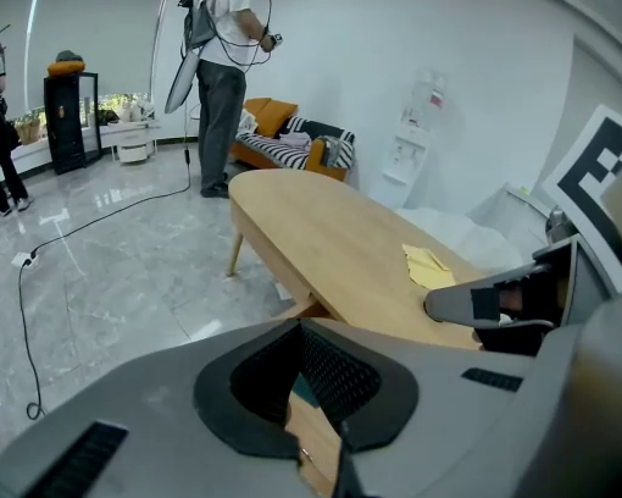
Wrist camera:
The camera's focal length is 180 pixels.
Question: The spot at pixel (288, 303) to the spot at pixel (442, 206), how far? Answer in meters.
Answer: ~1.527 m

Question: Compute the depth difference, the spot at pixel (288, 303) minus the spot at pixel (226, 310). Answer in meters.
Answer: ~0.112 m

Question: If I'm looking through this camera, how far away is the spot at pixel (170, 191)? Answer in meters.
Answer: ~1.120 m

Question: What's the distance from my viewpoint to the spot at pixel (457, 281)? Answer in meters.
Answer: ~0.405 m

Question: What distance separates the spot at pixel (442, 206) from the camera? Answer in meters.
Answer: ~1.430 m

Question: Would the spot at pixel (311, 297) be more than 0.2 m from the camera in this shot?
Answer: yes

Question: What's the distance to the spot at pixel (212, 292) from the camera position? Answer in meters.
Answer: ~0.680 m

